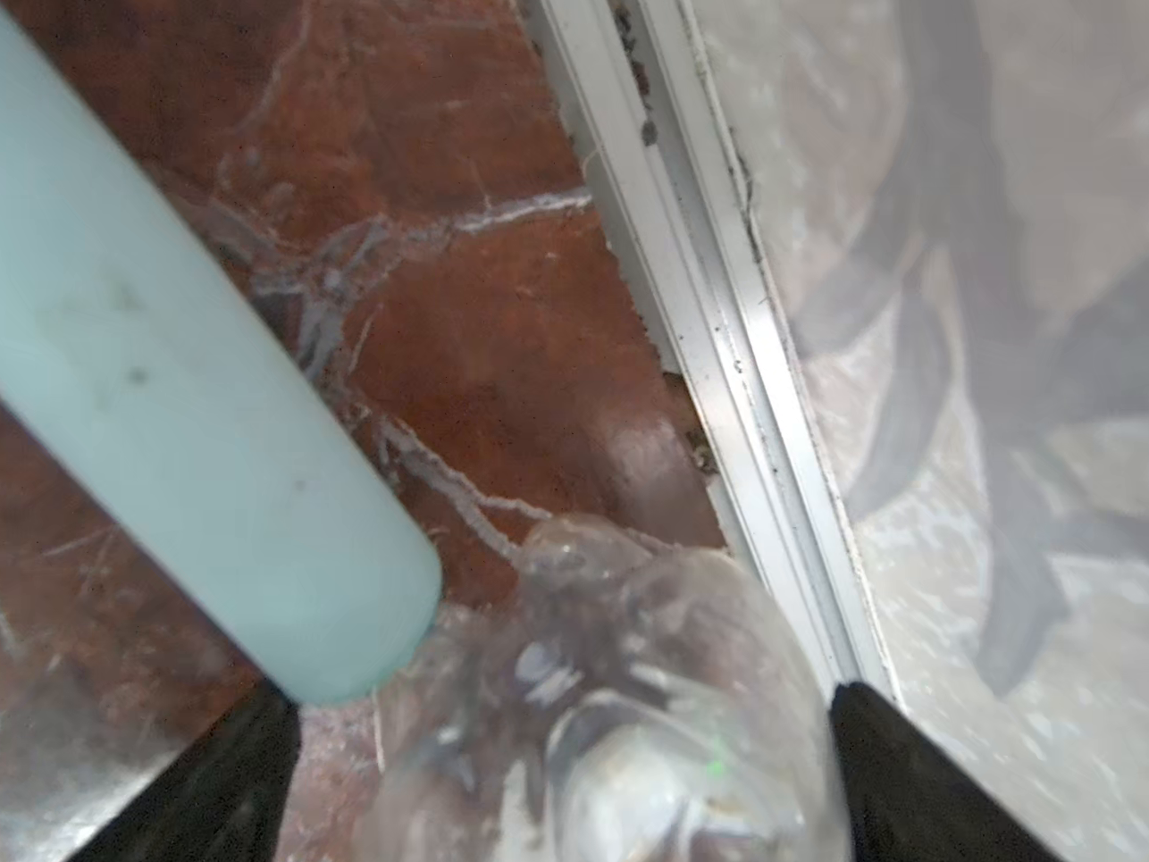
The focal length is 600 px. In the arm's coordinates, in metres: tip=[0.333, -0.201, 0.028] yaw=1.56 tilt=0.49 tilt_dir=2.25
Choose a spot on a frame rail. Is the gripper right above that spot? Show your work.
Frame rail: pixel (704, 268)
Spot straight below the gripper: (509, 638)
Gap right in the picture ≈ 0.069 m
Gap up in the picture ≈ 0.062 m
Picture right, in the arm's axes = (cos(yaw), sin(yaw)) = (cos(1.56), sin(1.56)) = (0.011, 1.000)
Picture up, in the arm's axes = (-sin(yaw), cos(yaw)) = (-1.000, 0.011)
Move = gap right · picture right + gap up · picture up = 0.069 · (0.011, 1.000) + 0.062 · (-1.000, 0.011) = (-0.061, 0.070) m
Goal = tip + move = (0.333, -0.201) + (-0.061, 0.070) = (0.272, -0.131) m
Length of the move = √((-0.061)² + 0.070²) = 0.093 m
Lined up (within 0.02 m)? 0.093 ≥ 0.02, so no
